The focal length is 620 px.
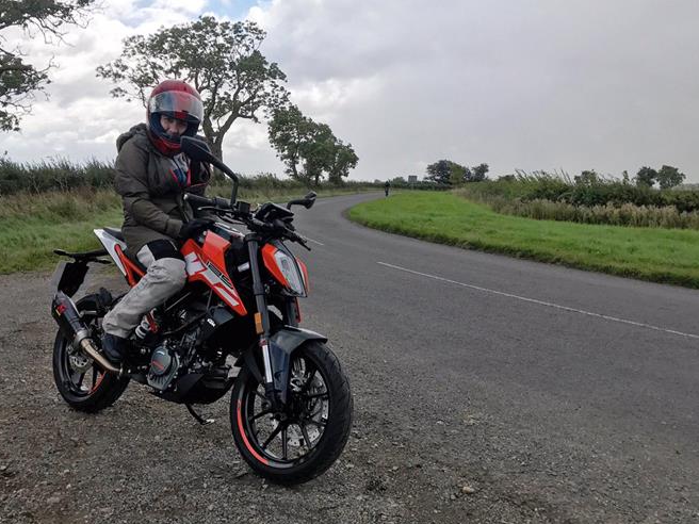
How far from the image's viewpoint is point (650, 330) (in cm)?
797

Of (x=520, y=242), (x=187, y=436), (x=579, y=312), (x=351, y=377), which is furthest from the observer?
(x=520, y=242)

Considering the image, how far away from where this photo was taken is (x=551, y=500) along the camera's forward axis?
3.47 metres

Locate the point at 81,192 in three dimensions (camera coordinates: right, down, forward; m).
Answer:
(-10.21, -2.66, 23.42)

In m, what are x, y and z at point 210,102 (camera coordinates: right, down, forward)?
(-11.38, -13.02, 50.53)

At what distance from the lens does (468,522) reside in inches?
125

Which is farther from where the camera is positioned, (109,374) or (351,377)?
(351,377)

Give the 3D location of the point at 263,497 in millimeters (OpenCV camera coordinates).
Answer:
(-460, 1260, 3331)

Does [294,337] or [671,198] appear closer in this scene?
[294,337]

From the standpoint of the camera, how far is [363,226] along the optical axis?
25.2 meters

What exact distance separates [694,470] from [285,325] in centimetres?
273

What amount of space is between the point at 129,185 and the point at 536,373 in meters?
4.05

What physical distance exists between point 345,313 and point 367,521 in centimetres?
521

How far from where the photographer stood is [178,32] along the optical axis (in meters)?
51.0

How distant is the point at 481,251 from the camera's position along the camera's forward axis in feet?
56.2

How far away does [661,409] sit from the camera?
16.8 feet

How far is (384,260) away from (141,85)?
44455mm

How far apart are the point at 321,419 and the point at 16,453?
6.31ft

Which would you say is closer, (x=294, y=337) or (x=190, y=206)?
(x=294, y=337)

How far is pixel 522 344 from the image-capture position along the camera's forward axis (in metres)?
7.03

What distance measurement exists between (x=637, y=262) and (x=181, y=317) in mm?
12678

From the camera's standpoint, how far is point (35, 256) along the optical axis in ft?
40.6

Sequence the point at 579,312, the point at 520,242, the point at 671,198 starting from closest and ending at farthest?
the point at 579,312 < the point at 520,242 < the point at 671,198
